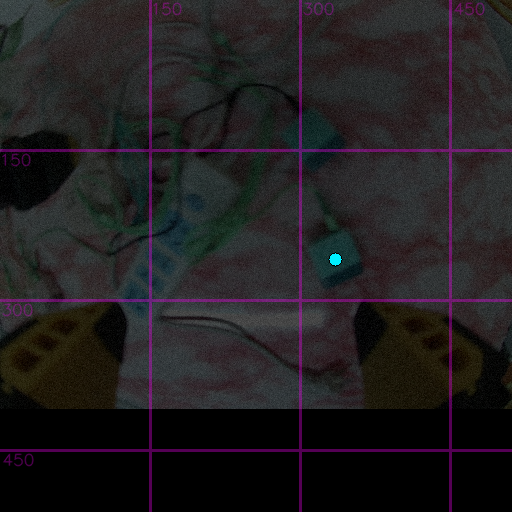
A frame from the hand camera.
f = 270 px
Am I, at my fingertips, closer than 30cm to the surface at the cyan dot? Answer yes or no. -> Yes.
